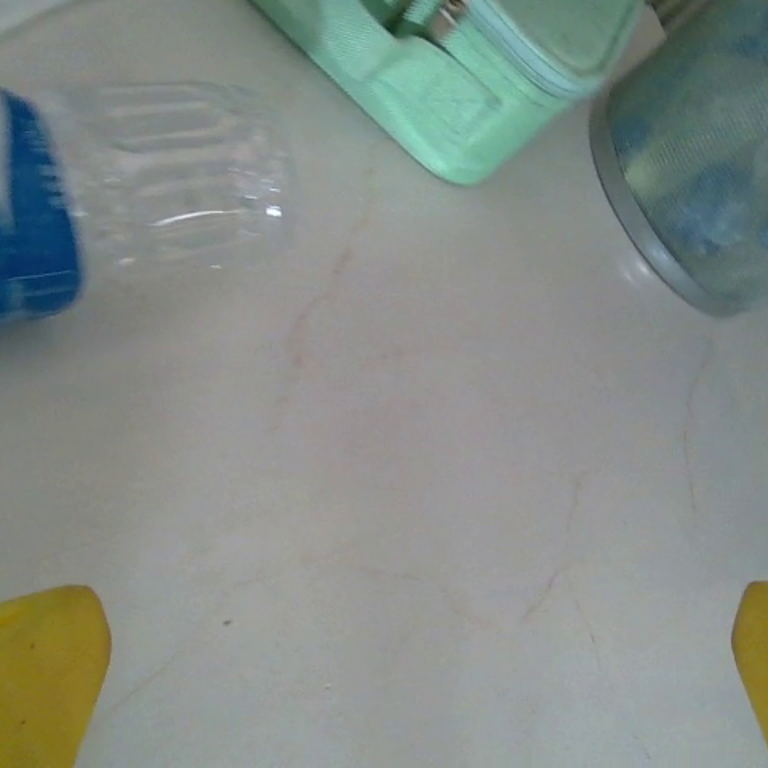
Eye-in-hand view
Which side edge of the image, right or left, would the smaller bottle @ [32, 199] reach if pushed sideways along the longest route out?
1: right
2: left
1
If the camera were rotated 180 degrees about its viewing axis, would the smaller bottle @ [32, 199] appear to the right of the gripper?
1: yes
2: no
1
